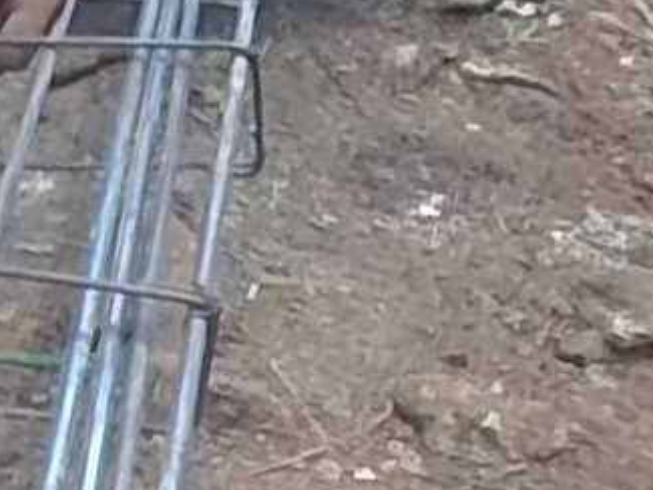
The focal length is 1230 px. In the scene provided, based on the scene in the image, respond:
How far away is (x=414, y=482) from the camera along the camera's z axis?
30.01 inches

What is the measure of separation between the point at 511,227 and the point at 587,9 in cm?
40.8

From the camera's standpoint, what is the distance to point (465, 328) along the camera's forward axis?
35.07 inches

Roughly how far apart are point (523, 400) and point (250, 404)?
18.5 cm

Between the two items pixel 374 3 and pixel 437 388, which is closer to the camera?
pixel 437 388

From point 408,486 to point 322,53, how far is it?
1.754 feet

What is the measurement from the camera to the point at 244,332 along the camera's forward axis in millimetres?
845

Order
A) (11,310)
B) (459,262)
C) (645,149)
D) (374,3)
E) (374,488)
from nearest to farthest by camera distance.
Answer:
(374,488) < (11,310) < (459,262) < (645,149) < (374,3)

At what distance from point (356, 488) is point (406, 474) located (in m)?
0.036

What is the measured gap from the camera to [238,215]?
3.187ft

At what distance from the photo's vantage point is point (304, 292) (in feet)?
2.993

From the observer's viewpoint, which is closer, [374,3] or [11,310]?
[11,310]

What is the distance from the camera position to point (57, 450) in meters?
0.481

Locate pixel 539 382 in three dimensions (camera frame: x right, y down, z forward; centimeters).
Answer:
(14.6, 9.5, 85.0)

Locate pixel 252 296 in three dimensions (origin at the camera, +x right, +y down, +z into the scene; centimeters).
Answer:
(-5.4, 3.8, 89.4)

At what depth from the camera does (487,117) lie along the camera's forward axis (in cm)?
112.4

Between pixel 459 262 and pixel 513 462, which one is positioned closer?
pixel 513 462

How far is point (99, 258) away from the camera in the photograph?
0.583 m

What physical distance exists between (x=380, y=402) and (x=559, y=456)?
12.1cm

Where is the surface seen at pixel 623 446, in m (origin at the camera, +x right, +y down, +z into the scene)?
(0.197, 0.134, 0.820)

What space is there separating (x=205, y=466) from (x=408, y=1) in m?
0.647

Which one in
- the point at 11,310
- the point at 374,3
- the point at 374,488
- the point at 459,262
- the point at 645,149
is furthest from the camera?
the point at 374,3

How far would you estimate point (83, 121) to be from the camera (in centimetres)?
104.0
